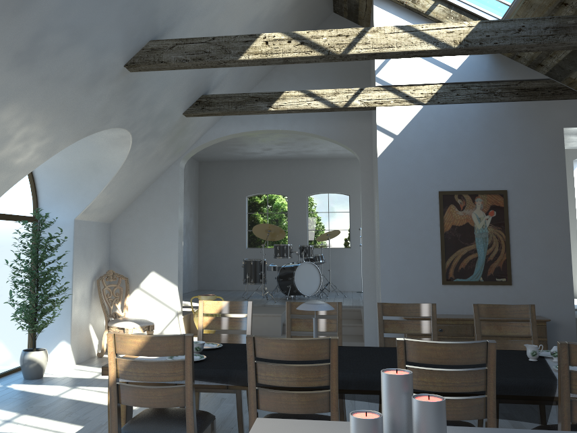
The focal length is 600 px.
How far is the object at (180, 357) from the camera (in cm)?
379.2
